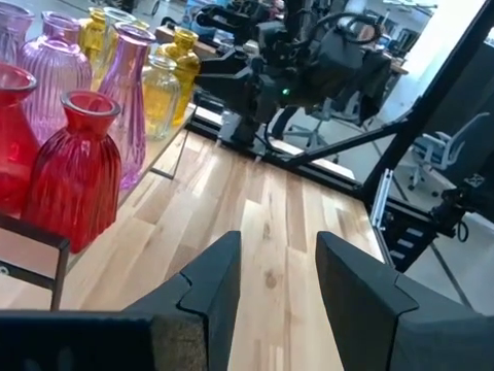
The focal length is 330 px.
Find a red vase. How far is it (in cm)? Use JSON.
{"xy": [71, 201], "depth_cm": 23.5}
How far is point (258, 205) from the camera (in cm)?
68.4
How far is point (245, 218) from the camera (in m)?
0.628
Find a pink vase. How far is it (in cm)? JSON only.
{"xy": [121, 81], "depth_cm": 28.5}
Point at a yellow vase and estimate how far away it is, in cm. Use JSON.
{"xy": [176, 51], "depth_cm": 44.1}
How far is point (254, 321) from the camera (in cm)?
44.5
